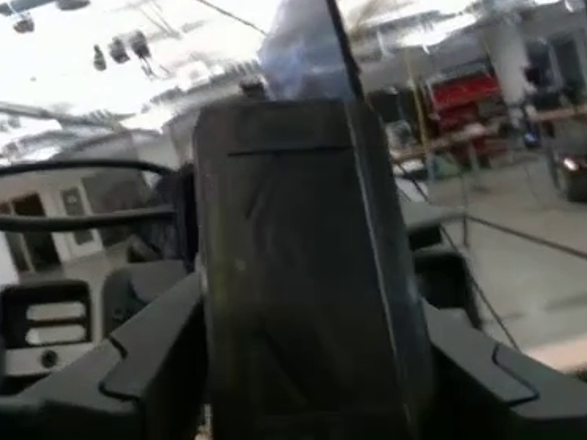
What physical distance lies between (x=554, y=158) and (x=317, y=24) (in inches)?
174.30

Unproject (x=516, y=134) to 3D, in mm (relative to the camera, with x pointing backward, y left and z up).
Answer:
(-4990, -2056, 795)

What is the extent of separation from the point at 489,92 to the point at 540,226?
1.373 metres

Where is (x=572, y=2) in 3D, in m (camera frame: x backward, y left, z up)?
(-4.751, -2.440, 1.927)

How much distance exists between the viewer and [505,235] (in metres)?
4.422

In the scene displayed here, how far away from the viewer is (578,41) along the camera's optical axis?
4.798 m

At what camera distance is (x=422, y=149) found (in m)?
5.046

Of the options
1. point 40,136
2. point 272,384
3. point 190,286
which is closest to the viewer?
point 272,384

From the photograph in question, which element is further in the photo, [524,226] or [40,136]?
[524,226]

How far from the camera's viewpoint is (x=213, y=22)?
4.183m

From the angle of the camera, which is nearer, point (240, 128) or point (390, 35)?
point (240, 128)

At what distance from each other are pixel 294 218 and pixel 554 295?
3349mm

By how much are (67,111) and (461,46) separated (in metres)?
3.602

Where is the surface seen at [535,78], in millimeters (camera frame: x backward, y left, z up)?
(-4903, -2193, 1301)

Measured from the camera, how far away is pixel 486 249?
4.178 metres

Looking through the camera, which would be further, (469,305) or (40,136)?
(40,136)

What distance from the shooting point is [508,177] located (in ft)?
16.559

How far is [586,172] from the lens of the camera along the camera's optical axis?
459.3cm

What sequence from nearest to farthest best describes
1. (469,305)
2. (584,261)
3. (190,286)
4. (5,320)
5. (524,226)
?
(190,286)
(5,320)
(469,305)
(584,261)
(524,226)

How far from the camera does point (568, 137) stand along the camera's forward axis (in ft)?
15.280

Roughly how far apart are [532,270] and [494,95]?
82.67 inches

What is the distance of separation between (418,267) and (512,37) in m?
5.304

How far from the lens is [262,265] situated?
71 mm
